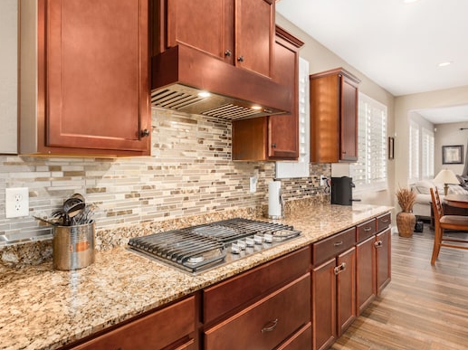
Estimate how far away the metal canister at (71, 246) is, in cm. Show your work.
Edge pixels: (73, 225), (73, 270)
Actual size ≈ 17.9 cm
Size in pixels = 270 - 225 = 45 px
Focal length ≈ 300 px
Distance from the camera = focal length × actual size / size in pixels = 300 × 17.9 / 45 = 119.3 cm
